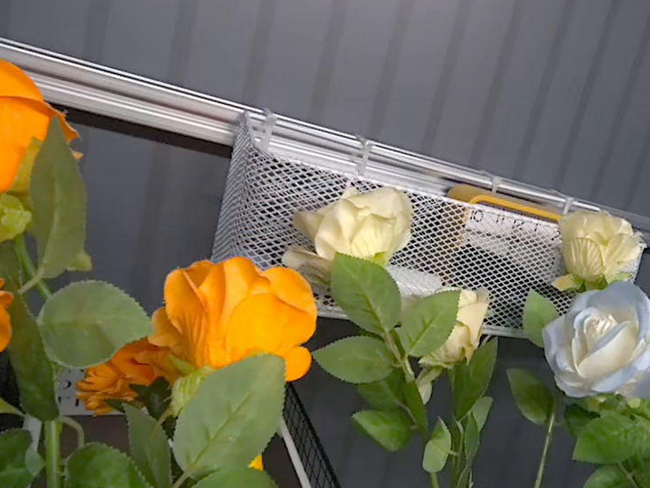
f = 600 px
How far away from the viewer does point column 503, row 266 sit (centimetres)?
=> Approx. 54.3 centimetres
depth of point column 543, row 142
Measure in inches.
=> Approx. 23.6 inches
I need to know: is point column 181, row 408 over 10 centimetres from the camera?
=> Yes
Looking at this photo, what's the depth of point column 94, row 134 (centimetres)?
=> Approx. 52.5 centimetres
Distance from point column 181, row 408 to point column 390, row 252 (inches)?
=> Approx. 6.5 inches
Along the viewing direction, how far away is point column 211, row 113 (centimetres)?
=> Approx. 50.7 centimetres
